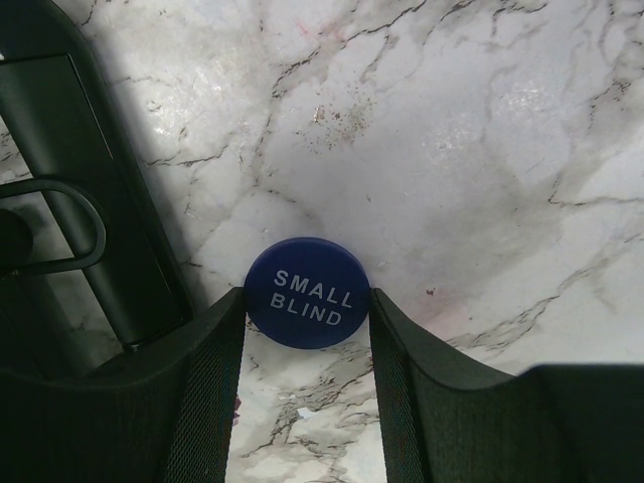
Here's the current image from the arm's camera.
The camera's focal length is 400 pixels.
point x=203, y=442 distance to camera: 9.0 centimeters
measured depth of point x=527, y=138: 12.6 centimeters
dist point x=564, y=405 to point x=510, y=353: 14.6 centimeters
